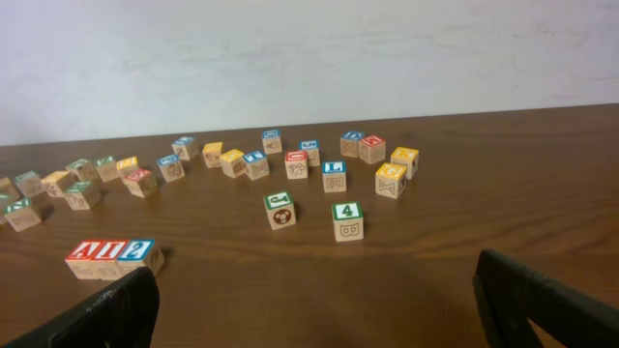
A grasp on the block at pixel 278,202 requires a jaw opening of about 3.0 cm.
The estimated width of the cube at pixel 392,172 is 3.6 cm.
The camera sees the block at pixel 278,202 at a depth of 36.3 cm.
